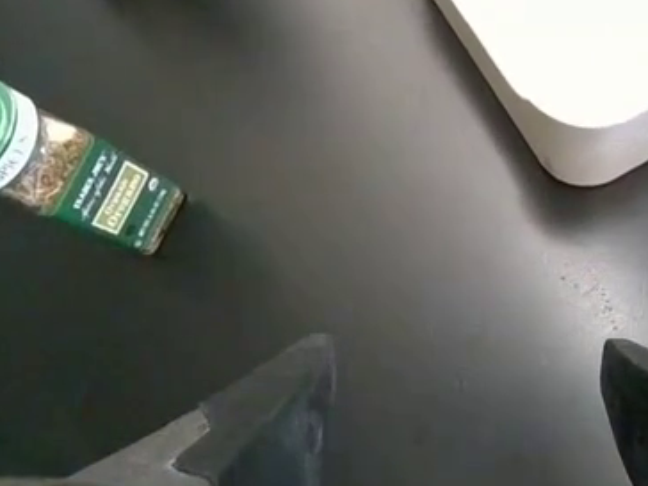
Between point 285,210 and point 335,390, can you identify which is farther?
point 285,210

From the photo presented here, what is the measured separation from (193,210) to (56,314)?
0.328 ft

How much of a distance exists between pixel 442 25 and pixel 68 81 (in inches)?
9.79

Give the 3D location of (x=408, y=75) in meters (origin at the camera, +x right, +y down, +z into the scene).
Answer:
(0.047, -0.092, 0.317)

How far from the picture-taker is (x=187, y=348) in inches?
12.54

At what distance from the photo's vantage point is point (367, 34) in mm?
335

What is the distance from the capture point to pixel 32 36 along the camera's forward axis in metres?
0.438

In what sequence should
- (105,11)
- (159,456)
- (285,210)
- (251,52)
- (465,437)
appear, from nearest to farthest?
(159,456), (465,437), (285,210), (251,52), (105,11)

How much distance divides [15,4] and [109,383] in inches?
11.52

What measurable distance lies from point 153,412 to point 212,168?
0.137m

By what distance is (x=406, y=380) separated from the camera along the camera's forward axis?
268 mm

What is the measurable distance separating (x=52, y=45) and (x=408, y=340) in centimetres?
32.4

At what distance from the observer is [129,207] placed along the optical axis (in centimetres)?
31.3

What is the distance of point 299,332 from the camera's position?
297 millimetres

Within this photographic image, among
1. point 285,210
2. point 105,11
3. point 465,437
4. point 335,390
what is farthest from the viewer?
point 105,11

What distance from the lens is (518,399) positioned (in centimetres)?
24.6

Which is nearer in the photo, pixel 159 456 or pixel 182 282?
pixel 159 456

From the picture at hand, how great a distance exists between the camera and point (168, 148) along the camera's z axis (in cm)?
36.4

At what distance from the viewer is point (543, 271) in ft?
0.847

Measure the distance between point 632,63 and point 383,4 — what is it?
0.475ft

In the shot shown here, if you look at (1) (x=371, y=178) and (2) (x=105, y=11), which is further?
(2) (x=105, y=11)

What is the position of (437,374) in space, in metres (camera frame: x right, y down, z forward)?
(0.053, 0.062, 0.264)

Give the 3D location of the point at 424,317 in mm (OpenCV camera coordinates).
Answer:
(49, 36, 274)
